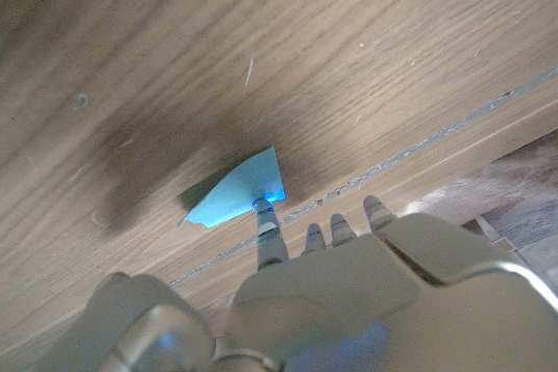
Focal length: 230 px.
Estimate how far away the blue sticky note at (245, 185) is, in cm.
16.5
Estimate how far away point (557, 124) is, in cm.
38.8
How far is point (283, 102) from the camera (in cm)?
12.3
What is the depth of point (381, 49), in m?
0.120
